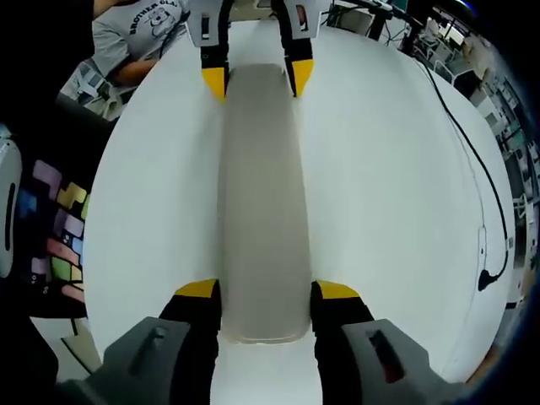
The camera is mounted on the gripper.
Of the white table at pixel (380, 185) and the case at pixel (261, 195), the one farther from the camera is the white table.
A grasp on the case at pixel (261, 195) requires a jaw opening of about 0.051 m.
